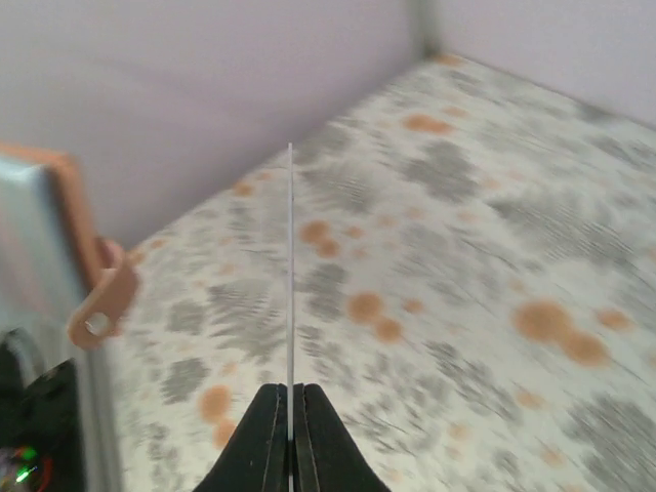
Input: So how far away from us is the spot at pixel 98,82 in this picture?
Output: Depth: 23in.
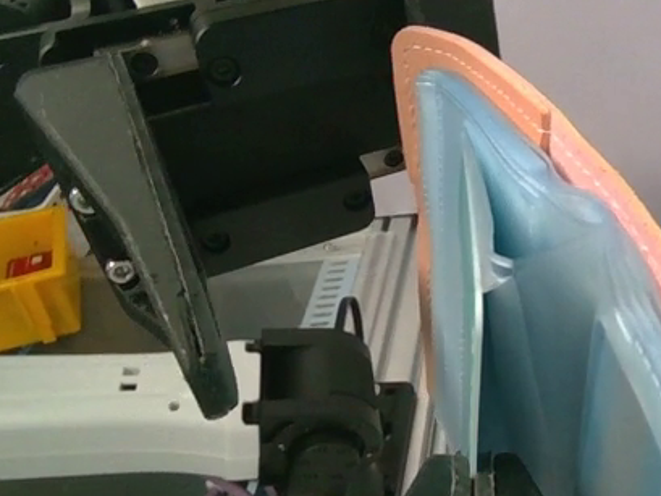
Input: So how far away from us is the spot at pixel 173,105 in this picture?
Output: Depth: 7in.
